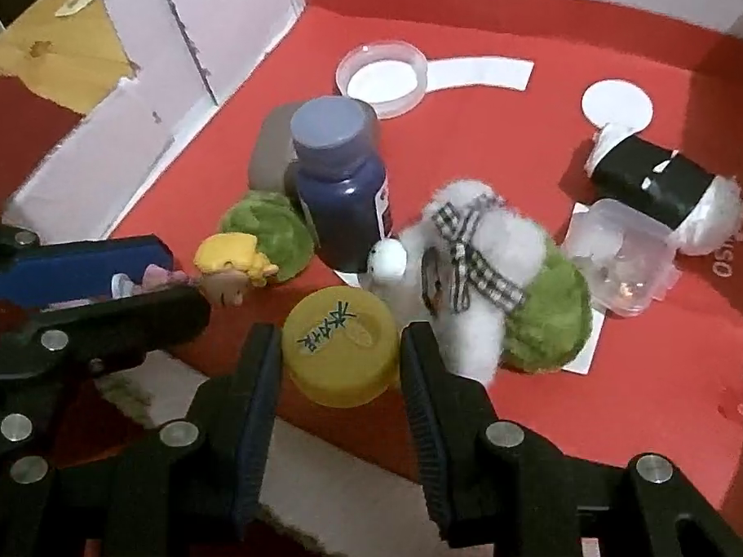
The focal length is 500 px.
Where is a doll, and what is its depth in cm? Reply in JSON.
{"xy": [230, 273], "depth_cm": 13.9}
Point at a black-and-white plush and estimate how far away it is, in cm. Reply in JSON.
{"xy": [659, 179], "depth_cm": 14.1}
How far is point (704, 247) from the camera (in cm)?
13.2
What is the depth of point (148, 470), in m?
0.067
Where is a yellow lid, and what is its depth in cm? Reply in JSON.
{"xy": [336, 346], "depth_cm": 11.8}
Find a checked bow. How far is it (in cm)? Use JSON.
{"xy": [475, 267], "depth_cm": 11.4}
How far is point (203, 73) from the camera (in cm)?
24.0
